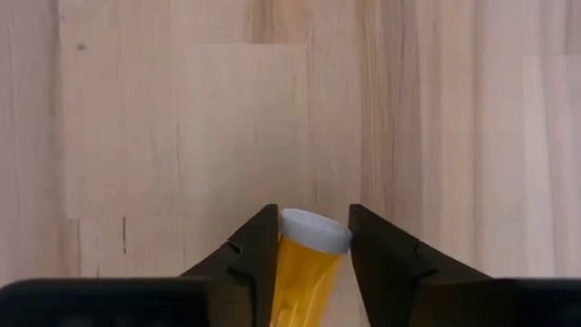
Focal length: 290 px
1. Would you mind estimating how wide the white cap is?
1.1cm.
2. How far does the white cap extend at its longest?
2.4cm.
